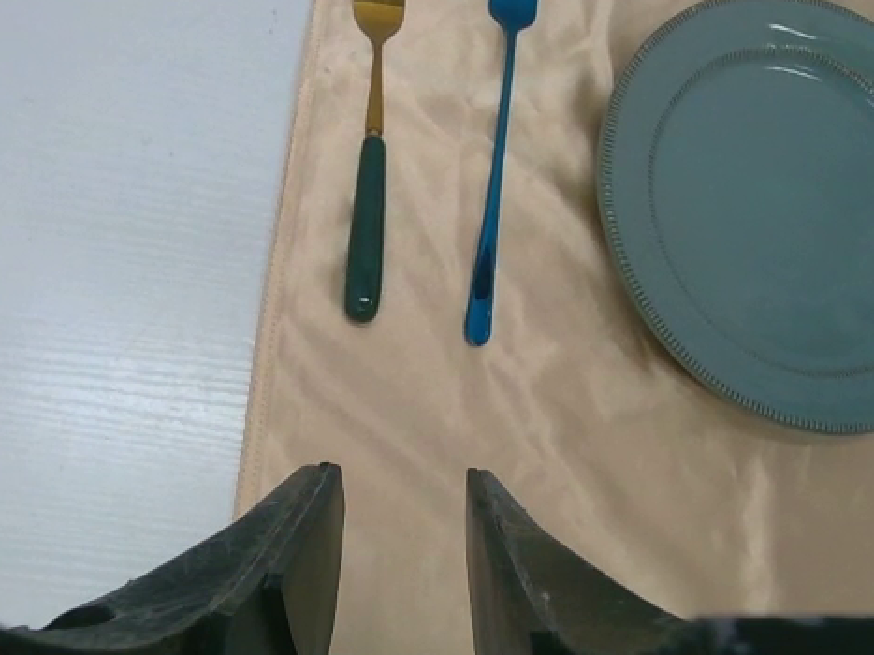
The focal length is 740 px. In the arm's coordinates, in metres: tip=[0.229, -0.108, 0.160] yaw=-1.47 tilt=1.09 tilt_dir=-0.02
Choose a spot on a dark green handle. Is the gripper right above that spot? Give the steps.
Dark green handle: at (365, 255)
Going straight down, the gripper lands at: (334, 506)
Gap right in the image ≈ 0.008 m
Gap up in the image ≈ 0.104 m
Image right, in the arm's axes = (cos(yaw), sin(yaw)) = (cos(-1.47), sin(-1.47)) = (0.101, -0.995)
Image up, in the arm's axes = (-sin(yaw), cos(yaw)) = (0.995, 0.101)
Move = gap right × image right + gap up × image up = 0.008 × (0.101, -0.995) + 0.104 × (0.995, 0.101) = (0.104, 0.003) m
New position = tip + move = (0.229, -0.108) + (0.104, 0.003) = (0.333, -0.105) m
Distance to move = √(0.104² + 0.003²) = 0.104 m
Lined up (within 0.02 m)? 0.104 ≥ 0.02, so no
